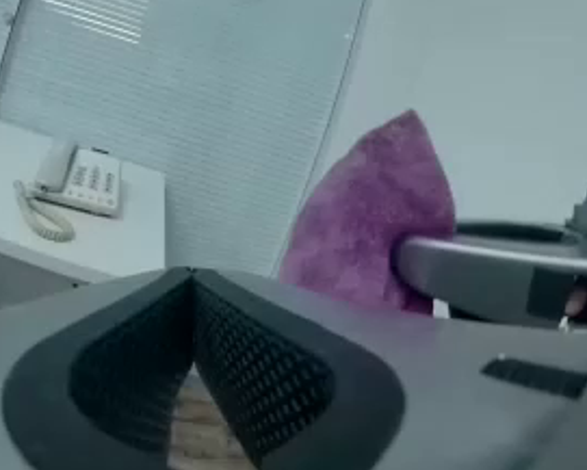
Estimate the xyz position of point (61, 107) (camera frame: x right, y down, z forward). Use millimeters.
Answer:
(-698, -351, 776)

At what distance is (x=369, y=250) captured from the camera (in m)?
0.164

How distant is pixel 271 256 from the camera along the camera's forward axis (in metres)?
1.255

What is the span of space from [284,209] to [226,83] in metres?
0.484

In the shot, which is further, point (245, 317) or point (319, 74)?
point (319, 74)

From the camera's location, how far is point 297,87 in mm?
1016

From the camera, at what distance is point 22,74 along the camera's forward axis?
0.682 metres

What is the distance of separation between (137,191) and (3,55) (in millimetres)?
636

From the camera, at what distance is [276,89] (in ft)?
3.258

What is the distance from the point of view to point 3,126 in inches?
26.34

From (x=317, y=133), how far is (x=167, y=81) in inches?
21.08

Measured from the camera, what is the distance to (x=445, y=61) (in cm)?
97.6

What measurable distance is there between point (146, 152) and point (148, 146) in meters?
0.023

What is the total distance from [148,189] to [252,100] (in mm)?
452

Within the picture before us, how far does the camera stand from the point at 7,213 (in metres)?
0.389

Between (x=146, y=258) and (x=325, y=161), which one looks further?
(x=325, y=161)

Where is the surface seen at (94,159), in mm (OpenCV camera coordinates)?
(-421, -140, 605)

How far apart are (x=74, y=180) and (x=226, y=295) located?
0.568 meters

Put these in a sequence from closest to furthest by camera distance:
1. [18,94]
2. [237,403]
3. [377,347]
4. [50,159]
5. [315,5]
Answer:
[377,347], [237,403], [50,159], [18,94], [315,5]

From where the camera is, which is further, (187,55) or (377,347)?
(187,55)

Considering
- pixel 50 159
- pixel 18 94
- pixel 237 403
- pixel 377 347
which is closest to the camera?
pixel 377 347

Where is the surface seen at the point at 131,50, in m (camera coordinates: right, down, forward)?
(-0.470, -0.530, 0.777)

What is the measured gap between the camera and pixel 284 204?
46.48 inches
